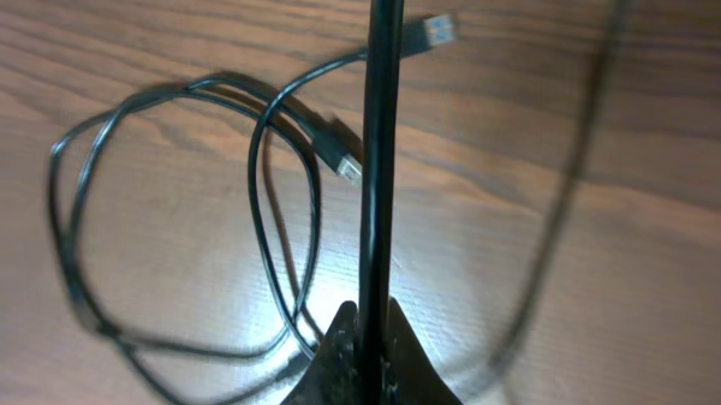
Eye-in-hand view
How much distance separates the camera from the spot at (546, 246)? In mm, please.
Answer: about 186 mm
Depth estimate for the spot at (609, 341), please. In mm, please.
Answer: about 184 mm
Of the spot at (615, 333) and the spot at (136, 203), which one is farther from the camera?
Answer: the spot at (136, 203)
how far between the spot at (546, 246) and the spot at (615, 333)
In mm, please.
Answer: about 51 mm
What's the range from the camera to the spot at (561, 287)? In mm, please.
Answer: about 186 mm
